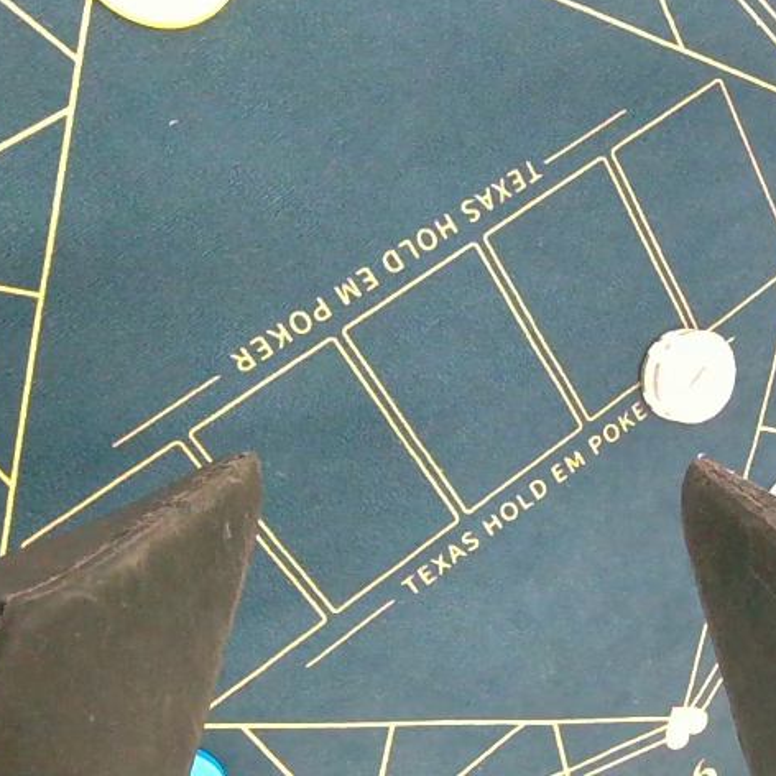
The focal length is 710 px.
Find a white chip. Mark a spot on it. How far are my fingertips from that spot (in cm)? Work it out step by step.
Where the fingertips would meet: pixel (467, 473), depth ~ 14.9 cm
White chip: pixel (688, 369), depth ~ 30.6 cm
Ahead = object depth - fingertip depth = 30.6 - 14.9 = 15.7 cm
Right of the fingertips ~ 9.2 cm
Down from the fingertips ~ -2.6 cm
Straight-line distance = sqrt(ahead**2 + right**2 + down**2) = sqrt(15.7**2 + 9.2**2 + (-2.6)**2) = 18.4 cm
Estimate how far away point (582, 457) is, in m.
0.297
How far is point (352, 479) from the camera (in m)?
0.264
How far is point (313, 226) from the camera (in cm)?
24.3
